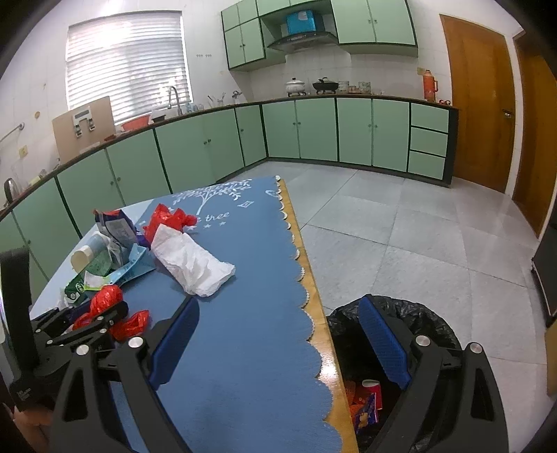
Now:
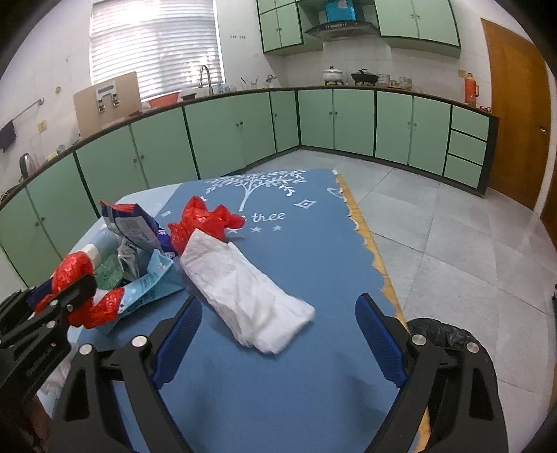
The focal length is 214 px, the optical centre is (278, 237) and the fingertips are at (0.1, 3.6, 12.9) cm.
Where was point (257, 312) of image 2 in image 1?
[196, 269]
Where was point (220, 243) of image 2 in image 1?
[176, 231]
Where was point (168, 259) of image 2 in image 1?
[143, 247]
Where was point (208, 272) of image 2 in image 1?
[168, 251]
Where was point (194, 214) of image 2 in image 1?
[159, 214]
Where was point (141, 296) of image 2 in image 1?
[124, 274]
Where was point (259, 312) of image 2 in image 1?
[198, 269]
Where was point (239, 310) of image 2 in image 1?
[185, 268]
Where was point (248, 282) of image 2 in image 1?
[192, 252]
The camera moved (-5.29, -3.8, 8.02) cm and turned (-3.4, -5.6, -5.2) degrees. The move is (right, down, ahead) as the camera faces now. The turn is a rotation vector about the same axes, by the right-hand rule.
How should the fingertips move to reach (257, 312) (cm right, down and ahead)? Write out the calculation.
In image 1: (196, 269)
Lens distortion: small
Without the rotation = (196, 269) rotated by (3.4, 5.6, 5.2) degrees = (218, 249)
Parallax in y = 249 - 312 = -63 px
Pixels from centre = 249 - 237 = 12 px
Depth = (focal length * move down - pixels from centre * move ahead) / parallax = (214 * (-3.8) - 12 * 8.02) / (-63) = (-813.2 - 96.24) / (-63) = -909.44 / (-63) = 14.4 cm
Right of the camera: about -1.5 cm
Down from the camera: about 5.3 cm
From the fingertips = (right, down, depth) - fingertips = (-1.5, 5.3, 14.4) - (0.1, 3.6, 12.9) = (-1.6, 1.7, 1.5) cm
Is that point where the fingertips would close? no
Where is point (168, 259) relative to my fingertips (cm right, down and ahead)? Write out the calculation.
In image 1: (143, 247)
Lens distortion: large, but it has little effect on this depth
Without the rotation = (143, 247) rotated by (3.4, 5.6, 5.2) degrees = (171, 223)
Parallax in y = 223 - 259 = -36 px
Pixels from centre = 223 - 237 = -14 px
Depth = (focal length * move down - pixels from centre * move ahead) / parallax = (214 * (-3.8) - (-14) * 8.02) / (-36) = (-813.2 - (-112.28)) / (-36) = -700.92 / (-36) = 19.5 cm
Right of the camera: about -11.1 cm
Down from the camera: about 2.2 cm
From the fingertips = (right, down, depth) - fingertips = (-11.1, 2.2, 19.5) - (0.1, 3.6, 12.9) = (-11.2, -1.4, 6.6) cm
Is that point where the fingertips would close? no
